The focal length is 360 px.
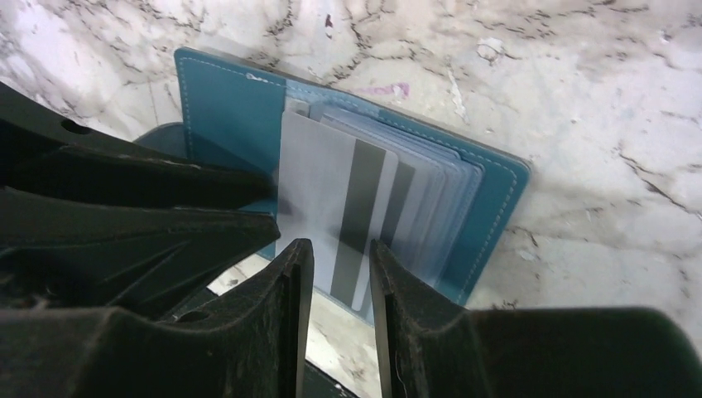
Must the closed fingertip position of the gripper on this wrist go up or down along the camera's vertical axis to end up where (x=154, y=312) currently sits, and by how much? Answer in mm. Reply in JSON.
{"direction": "down", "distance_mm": 27}

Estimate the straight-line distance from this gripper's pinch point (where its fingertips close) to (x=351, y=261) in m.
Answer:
0.022

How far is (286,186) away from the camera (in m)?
0.173

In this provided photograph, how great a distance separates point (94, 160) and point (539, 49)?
6.30 inches

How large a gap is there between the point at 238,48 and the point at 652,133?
160 mm

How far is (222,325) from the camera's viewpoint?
62 mm

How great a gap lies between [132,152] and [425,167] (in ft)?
0.387

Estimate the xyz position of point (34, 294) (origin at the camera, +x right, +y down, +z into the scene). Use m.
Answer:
(-0.105, 0.031, 0.116)

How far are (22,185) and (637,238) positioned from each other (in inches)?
8.50

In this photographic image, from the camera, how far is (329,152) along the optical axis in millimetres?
151

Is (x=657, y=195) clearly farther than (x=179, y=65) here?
No

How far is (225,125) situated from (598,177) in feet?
0.523

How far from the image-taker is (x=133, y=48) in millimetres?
208

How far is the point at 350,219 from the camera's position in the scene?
15.8 centimetres

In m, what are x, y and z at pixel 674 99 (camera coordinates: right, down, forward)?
(0.085, -0.027, 0.094)

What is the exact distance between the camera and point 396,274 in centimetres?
10.1

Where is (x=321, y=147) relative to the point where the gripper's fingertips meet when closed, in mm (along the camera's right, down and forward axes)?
(-8, -42, 3)

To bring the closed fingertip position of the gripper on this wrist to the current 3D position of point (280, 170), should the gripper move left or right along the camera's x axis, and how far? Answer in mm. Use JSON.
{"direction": "left", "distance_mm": 29}

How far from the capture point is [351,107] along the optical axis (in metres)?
0.144

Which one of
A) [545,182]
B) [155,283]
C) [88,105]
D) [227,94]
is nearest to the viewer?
[545,182]

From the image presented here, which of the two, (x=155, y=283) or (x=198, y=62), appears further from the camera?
(x=198, y=62)

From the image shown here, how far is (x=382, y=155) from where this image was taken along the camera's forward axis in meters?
0.138

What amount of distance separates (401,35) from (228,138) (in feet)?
0.335

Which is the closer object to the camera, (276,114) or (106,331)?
(106,331)

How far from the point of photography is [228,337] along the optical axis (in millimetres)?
52

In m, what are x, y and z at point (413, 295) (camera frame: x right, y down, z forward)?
(0.014, 0.023, 0.086)

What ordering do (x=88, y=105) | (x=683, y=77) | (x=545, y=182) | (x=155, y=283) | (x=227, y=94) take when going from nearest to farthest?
(x=683, y=77) → (x=545, y=182) → (x=155, y=283) → (x=227, y=94) → (x=88, y=105)
